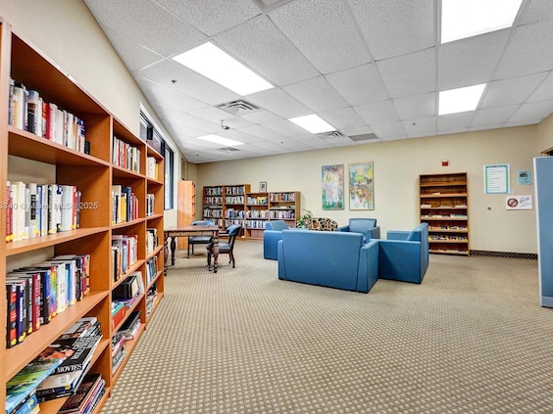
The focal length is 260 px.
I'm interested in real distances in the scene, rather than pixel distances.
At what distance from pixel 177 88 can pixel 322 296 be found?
11.1ft

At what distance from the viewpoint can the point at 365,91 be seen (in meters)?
3.65

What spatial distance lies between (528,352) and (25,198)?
131 inches

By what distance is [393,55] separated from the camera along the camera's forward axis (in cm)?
274

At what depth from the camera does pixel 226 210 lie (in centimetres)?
909

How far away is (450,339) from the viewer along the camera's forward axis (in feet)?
7.11

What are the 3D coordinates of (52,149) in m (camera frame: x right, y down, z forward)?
(-1.02, -0.26, 1.23)

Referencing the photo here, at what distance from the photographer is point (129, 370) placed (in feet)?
6.18

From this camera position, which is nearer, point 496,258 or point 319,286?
point 319,286

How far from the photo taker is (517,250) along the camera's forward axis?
531cm

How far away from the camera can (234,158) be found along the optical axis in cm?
885

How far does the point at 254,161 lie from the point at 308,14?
261 inches

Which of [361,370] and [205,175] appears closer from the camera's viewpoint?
[361,370]

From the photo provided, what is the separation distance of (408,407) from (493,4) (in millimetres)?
2999

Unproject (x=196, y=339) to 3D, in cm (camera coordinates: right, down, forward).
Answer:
(-68, 114, 229)

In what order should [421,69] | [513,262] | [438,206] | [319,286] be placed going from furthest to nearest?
[438,206], [513,262], [319,286], [421,69]

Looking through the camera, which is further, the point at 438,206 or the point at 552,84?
the point at 438,206

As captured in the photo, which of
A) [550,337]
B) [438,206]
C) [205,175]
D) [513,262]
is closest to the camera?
[550,337]

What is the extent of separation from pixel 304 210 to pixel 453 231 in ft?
12.5

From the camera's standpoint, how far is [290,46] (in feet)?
8.59

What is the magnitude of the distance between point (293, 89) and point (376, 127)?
2.55 m

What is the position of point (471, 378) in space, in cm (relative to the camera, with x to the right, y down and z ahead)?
(129, 114, 168)

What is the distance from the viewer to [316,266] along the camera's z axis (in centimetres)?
365
